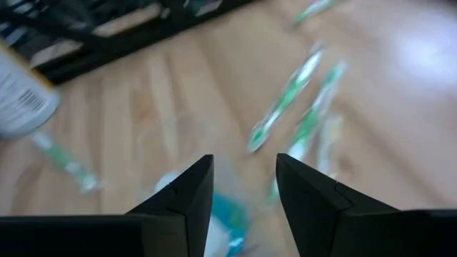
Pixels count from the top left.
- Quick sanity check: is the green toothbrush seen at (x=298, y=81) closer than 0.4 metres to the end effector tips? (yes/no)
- yes
